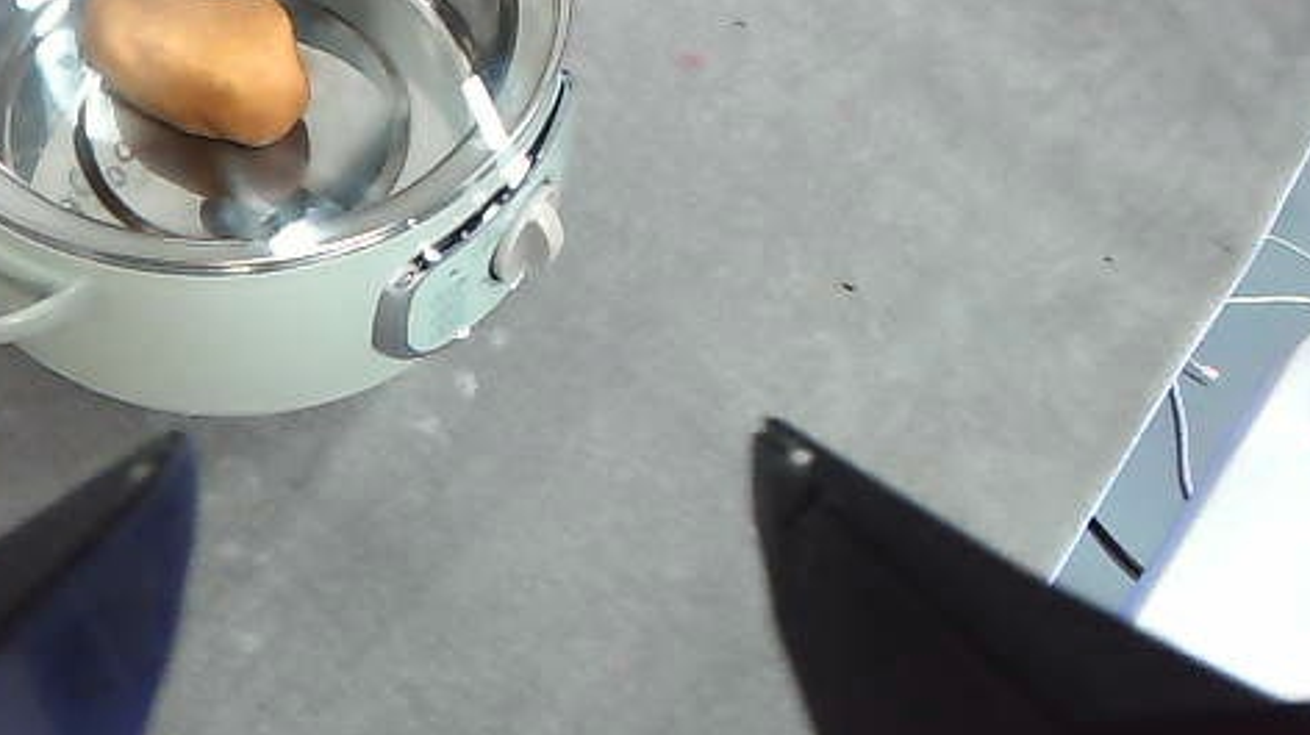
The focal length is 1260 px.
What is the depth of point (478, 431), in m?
0.501
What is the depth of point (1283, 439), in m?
0.527
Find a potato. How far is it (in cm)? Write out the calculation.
Position in the image: (209, 65)
Opposite edges: (84, 30), (306, 80)
Apparent size = √((306 - 84)² + (80 - 30)²) = 228 px
Actual size ≈ 8.6 cm
Depth = focal length · actual size / apparent size = 1260 · 8.6 / 228 = 47.5 cm
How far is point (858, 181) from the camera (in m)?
0.578
